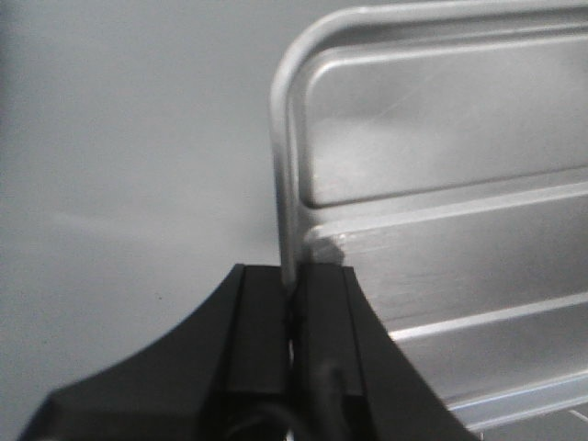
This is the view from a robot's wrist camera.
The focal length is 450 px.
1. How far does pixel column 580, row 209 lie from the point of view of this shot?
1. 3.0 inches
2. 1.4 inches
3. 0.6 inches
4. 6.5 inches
4
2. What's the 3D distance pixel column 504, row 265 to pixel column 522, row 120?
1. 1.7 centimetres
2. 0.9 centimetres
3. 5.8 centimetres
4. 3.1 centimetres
3
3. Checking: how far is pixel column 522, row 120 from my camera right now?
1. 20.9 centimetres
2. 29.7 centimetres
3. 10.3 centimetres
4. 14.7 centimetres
4
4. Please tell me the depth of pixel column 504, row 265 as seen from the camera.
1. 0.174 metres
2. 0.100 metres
1
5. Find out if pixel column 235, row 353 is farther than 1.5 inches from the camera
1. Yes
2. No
1
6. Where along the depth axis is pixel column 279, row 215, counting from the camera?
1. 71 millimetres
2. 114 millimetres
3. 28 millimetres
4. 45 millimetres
2
